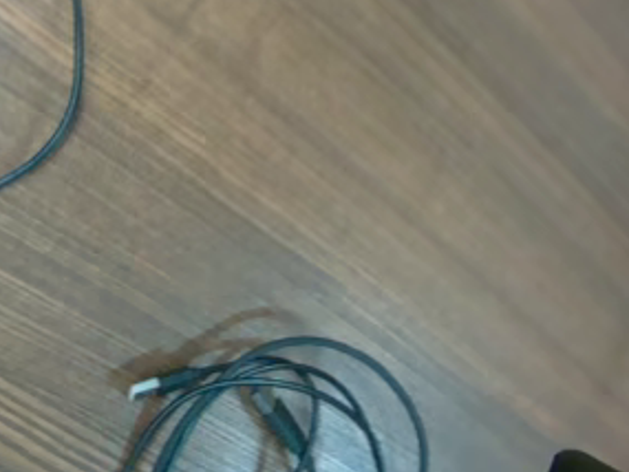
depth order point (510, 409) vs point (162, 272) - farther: point (510, 409)
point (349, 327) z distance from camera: 38.6 centimeters
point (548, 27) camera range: 47.1 centimeters
